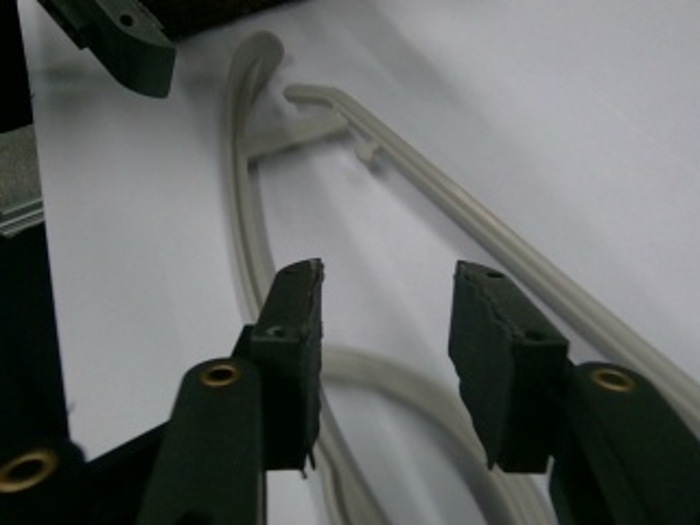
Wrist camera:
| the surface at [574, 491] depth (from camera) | 0.07 meters. |
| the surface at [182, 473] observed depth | 0.05 meters. |
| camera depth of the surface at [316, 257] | 0.19 meters. |
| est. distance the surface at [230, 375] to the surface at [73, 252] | 0.18 meters. |
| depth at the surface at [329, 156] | 0.22 meters. |
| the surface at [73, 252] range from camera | 0.21 meters. |
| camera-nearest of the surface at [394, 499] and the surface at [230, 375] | The surface at [230, 375]. |
